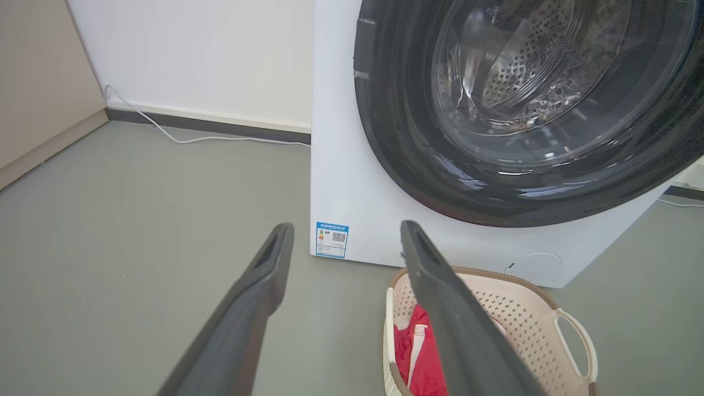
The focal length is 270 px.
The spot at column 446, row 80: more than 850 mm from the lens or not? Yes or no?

No.

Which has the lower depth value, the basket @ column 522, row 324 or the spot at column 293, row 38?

basket @ column 522, row 324

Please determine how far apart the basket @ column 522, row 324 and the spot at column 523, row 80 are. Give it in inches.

18

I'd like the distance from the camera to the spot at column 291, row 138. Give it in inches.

52

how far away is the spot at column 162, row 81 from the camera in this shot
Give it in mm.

1230

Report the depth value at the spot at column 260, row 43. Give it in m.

1.09

